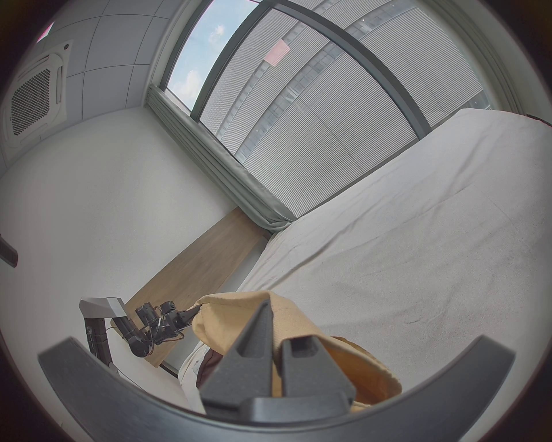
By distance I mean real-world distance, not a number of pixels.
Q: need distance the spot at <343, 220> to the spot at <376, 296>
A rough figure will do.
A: 48 centimeters.
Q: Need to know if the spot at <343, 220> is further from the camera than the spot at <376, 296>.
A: Yep.
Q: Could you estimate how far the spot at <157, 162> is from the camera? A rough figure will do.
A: 120 centimeters.
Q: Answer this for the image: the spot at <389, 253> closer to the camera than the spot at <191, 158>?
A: Yep.
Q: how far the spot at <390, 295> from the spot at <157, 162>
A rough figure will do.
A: 188 centimeters.
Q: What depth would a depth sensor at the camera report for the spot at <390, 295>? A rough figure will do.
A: 26 centimeters.
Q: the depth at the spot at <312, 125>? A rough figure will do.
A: 102 centimeters.
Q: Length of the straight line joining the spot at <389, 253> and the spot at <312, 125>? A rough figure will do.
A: 107 centimeters.
